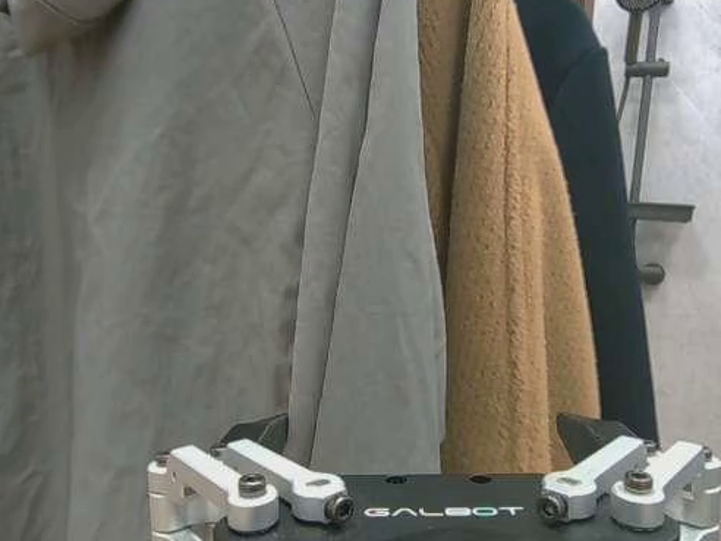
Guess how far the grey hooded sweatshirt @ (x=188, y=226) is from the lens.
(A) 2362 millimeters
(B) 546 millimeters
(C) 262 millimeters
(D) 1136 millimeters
C
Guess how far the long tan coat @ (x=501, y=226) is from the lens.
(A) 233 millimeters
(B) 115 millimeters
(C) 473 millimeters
A
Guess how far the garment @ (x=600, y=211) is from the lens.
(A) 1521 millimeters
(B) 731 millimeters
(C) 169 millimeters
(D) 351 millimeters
D
